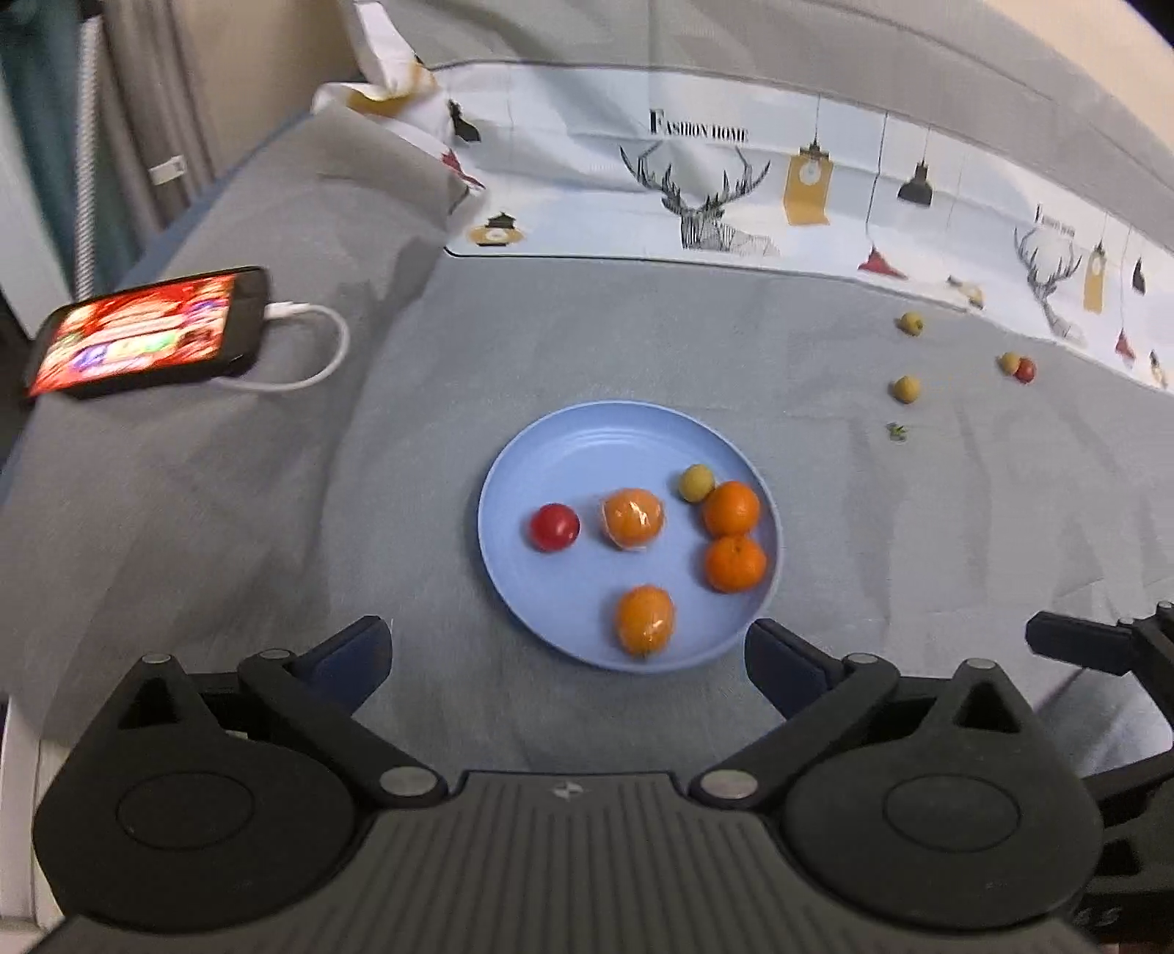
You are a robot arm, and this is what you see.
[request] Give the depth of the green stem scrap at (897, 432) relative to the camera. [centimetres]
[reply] Close to 43.1 cm.
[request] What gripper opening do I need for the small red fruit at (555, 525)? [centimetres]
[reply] I'd say 3.3 cm.
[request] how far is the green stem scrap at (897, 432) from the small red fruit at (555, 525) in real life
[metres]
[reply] Just about 0.329 m.
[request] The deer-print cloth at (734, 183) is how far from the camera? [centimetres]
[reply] 57.5 cm from the camera.
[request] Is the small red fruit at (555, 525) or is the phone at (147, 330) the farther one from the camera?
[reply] The small red fruit is further.
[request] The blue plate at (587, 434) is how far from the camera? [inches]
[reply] I'd say 15.5 in.
